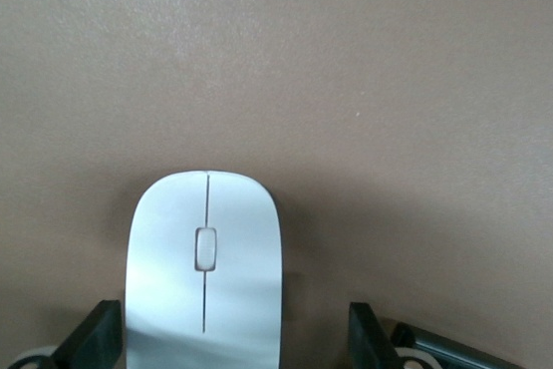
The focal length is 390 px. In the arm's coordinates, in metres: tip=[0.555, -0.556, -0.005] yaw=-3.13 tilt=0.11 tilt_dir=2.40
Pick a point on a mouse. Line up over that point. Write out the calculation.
Mouse: at (204, 285)
Where the gripper would land: (235, 311)
Error right in the image: about -0.012 m
Error up in the image: about 0.021 m
Image right, in the arm's axes = (cos(yaw), sin(yaw)) = (cos(-3.13), sin(-3.13)) = (-1.000, -0.012)
Image up, in the arm's axes = (-sin(yaw), cos(yaw)) = (0.012, -1.000)
Move = error right * image right + error up * image up = -0.012 * (-1.000, -0.012) + 0.021 * (0.012, -1.000) = (0.012, -0.021) m
Target = tip + move = (0.555, -0.556) + (0.012, -0.021) = (0.567, -0.577) m
Length of the move = sqrt(0.012^2 + (-0.021)^2) = 0.024 m
Lined up before the move (within 0.02 m)? 0.024 >= 0.02, so no
